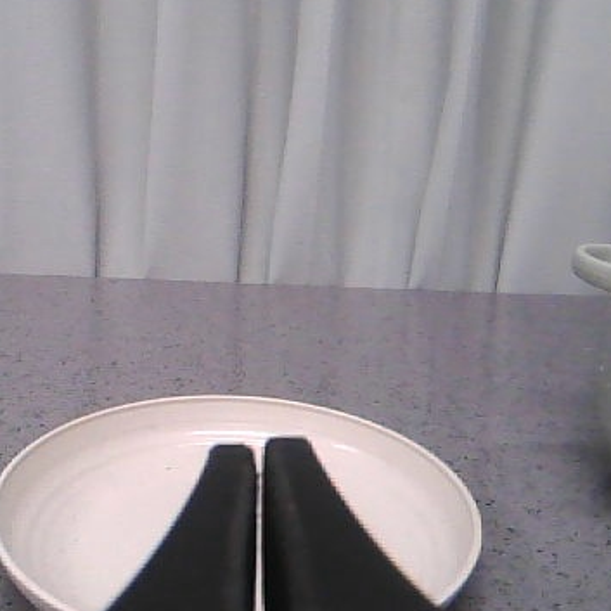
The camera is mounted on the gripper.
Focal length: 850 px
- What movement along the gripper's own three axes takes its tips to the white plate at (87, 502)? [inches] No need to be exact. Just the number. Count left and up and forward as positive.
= 3, -6, 8
